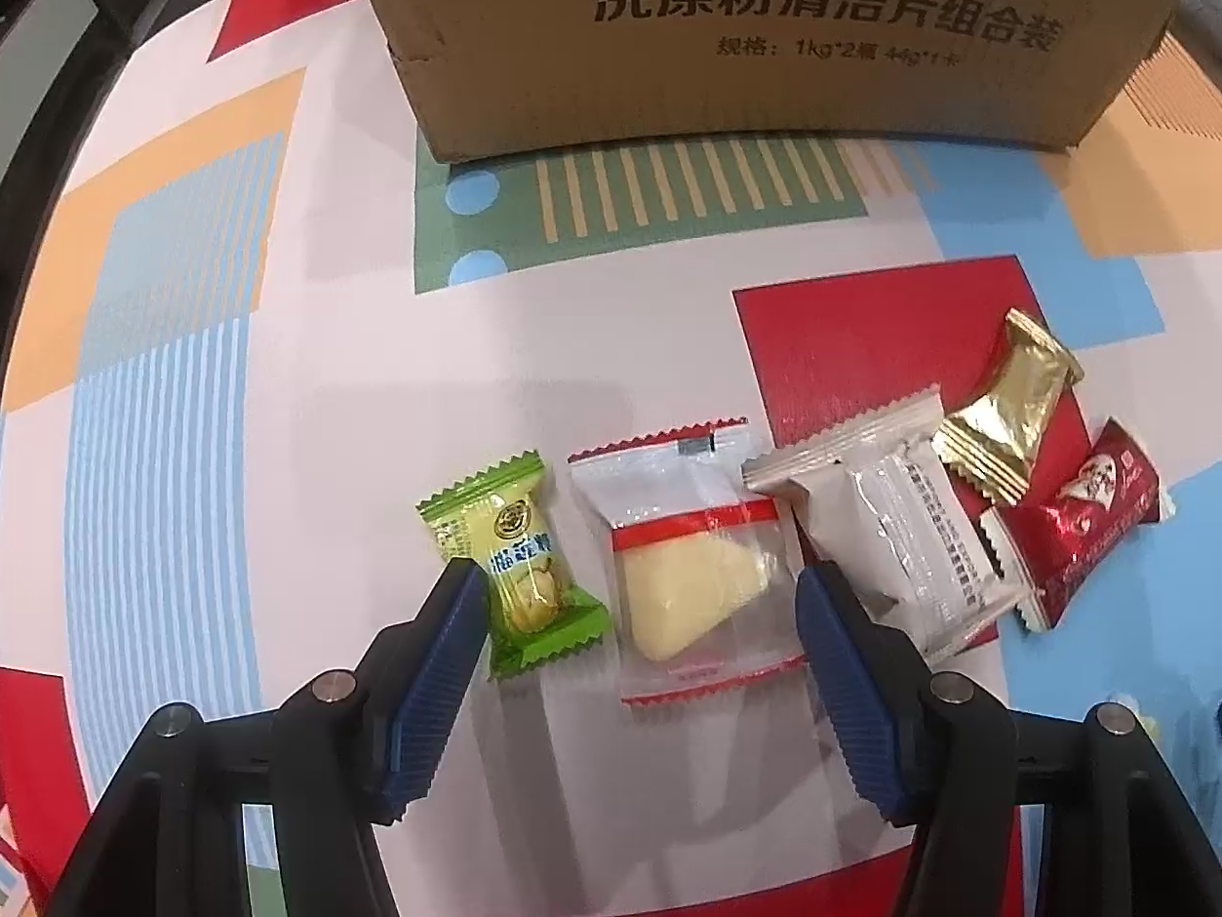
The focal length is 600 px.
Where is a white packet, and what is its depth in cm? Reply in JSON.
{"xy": [869, 487], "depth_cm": 11.1}
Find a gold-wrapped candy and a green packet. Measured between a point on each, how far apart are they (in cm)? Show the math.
Gold-wrapped candy: at (988, 443), depth: about 13.0 cm
Green packet: at (490, 518), depth: about 12.6 cm
Difference across the image: about 11.9 cm
Depth difference = 13.0 - 12.6 = 0.4 cm
Straight-line distance = sqrt(difference across the image^2 + depth difference^2) = sqrt(11.9^2 + 0.4^2) = 11.9 cm
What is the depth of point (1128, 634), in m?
0.120
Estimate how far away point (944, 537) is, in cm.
10.5
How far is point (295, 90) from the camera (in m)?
0.190
